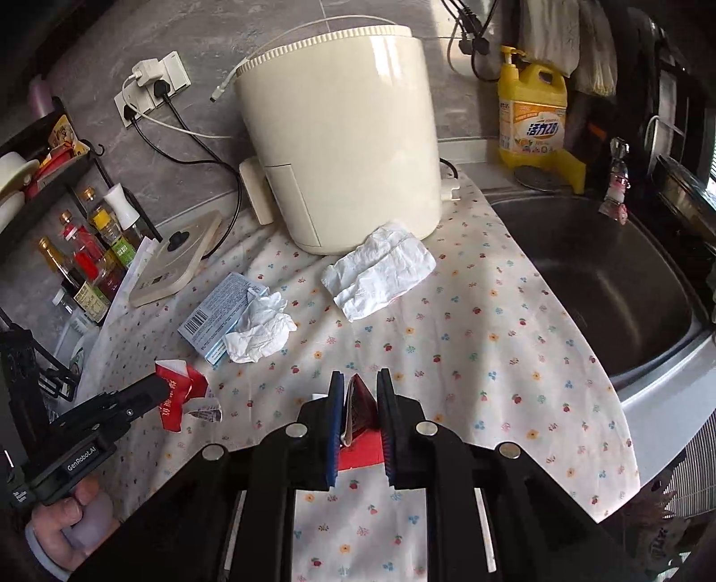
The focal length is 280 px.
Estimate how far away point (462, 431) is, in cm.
17.6
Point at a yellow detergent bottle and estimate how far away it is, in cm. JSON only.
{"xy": [528, 104], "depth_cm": 30.3}
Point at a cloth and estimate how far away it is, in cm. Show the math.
Location: (391, 261)
Opposite edges: (336, 303), (418, 240)
Apparent span = √((418 − 336)² + (303 − 240)²) = 103 px
Actual span ≈ 11.1 cm
Distance = focal length × actual span ÷ apparent span = 280 × 11.1 ÷ 103 = 30.2 cm
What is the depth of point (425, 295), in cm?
27.6
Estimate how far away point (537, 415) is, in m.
0.17
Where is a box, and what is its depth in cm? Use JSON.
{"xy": [217, 314], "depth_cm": 28.2}
